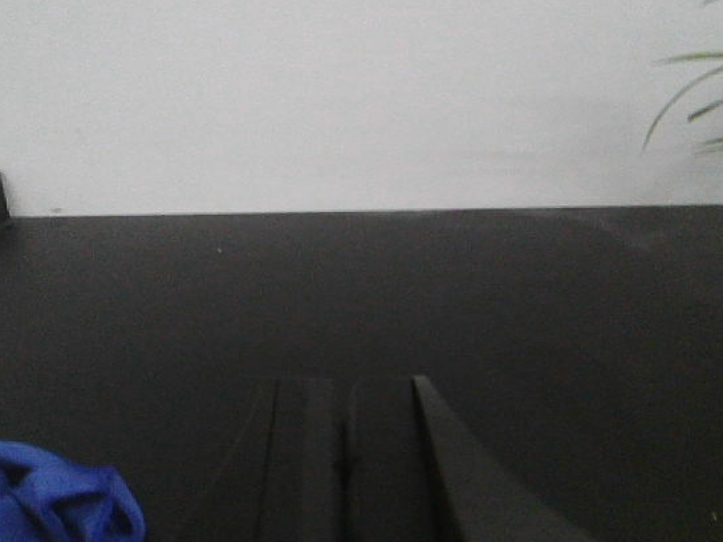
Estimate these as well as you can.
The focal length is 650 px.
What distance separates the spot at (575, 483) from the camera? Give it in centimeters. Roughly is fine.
It's roughly 42 cm from the lens.
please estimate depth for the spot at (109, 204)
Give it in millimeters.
I'd say 839 mm.
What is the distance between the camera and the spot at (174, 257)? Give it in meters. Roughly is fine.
About 0.73 m.
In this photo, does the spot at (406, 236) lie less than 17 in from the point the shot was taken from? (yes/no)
No.
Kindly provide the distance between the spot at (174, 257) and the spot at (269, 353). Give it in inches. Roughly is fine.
That's roughly 9 in.
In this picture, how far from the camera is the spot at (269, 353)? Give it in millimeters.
I'd say 551 mm.
